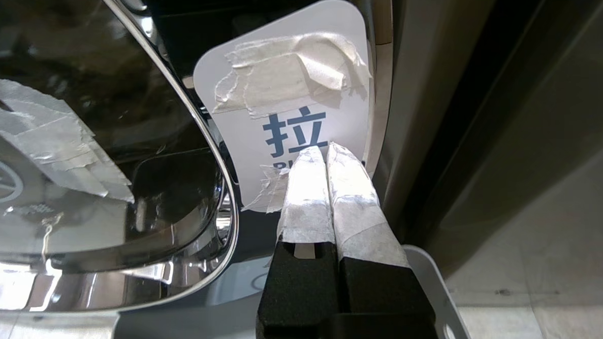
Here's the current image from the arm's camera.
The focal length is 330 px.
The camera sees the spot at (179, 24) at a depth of 125 mm.
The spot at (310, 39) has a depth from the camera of 134 mm.
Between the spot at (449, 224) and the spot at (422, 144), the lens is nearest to the spot at (422, 144).
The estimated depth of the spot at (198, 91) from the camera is 142 mm.
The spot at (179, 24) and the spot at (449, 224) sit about 322 mm from each other.
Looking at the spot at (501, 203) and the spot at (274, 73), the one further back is the spot at (501, 203).
